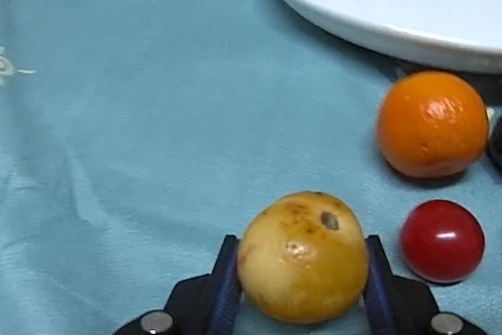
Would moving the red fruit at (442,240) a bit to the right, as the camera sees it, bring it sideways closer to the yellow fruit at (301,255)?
no
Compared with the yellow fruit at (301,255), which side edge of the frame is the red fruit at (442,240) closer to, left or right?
right
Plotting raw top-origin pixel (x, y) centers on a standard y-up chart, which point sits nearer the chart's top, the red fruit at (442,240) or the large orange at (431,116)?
the red fruit
